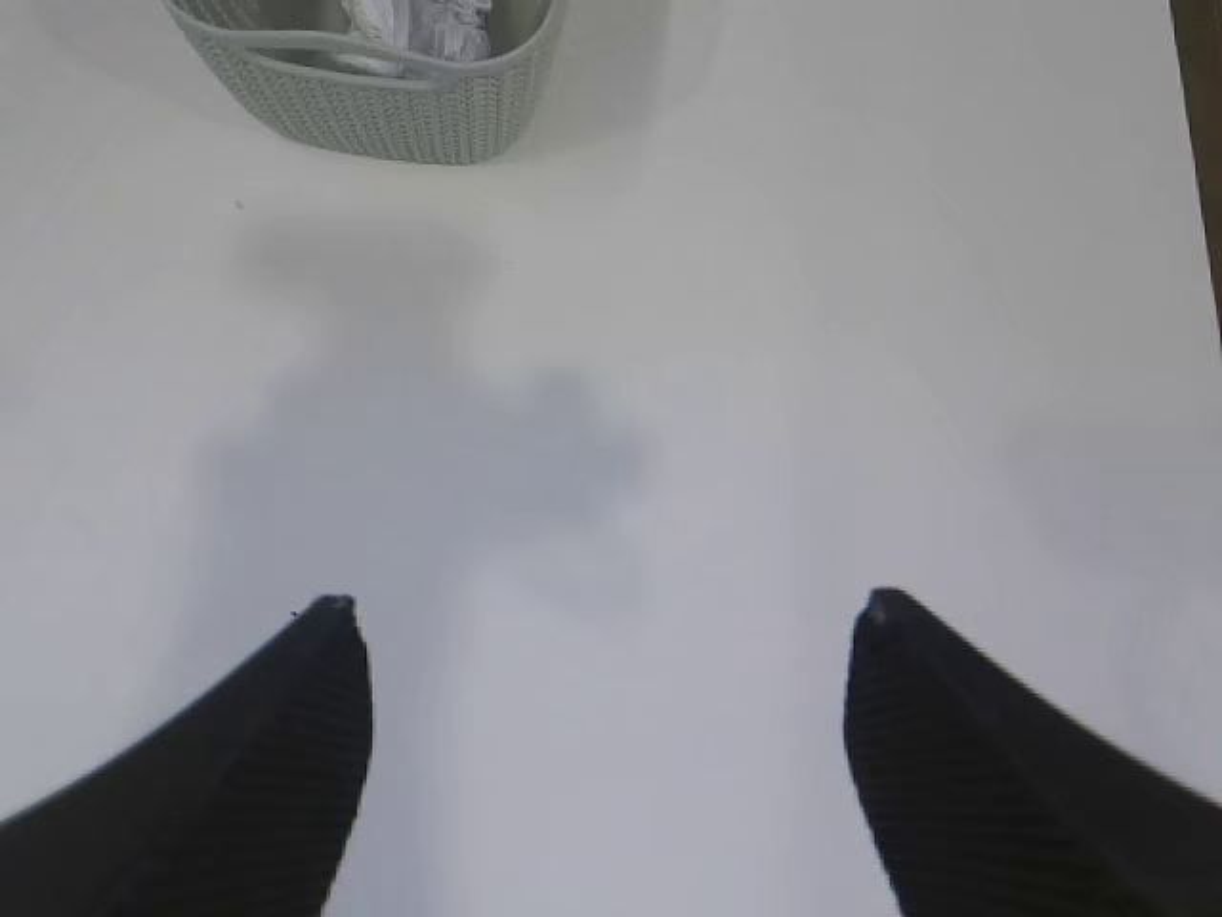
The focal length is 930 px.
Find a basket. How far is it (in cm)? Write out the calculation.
Location: (392, 107)
Endpoints: (222, 83), (545, 83)
Span in pixels = 545 − 222 = 323 px
Real span ≈ 12.7 cm
Distance = focal length × real span ÷ span in pixels = 930 × 12.7 ÷ 323 = 36.6 cm
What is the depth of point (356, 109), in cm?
37.3
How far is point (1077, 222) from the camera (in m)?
0.449
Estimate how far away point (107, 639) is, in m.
0.360
